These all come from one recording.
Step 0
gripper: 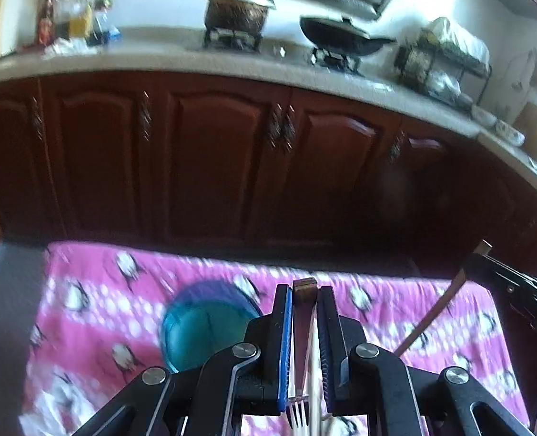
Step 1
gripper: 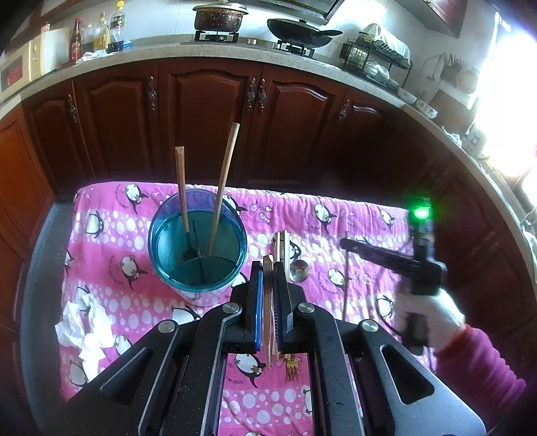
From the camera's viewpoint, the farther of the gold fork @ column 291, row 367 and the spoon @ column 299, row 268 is the spoon.
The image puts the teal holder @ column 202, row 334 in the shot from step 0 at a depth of 12.7 in.
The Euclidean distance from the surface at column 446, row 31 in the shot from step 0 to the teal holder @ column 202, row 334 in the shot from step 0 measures 58.6 in.
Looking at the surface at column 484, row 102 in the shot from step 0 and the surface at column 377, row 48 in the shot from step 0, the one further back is the surface at column 484, row 102 in the shot from step 0.
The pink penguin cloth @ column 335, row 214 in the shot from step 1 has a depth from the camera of 16.8 in.
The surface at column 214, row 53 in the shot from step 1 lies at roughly 21.3 in from the camera.
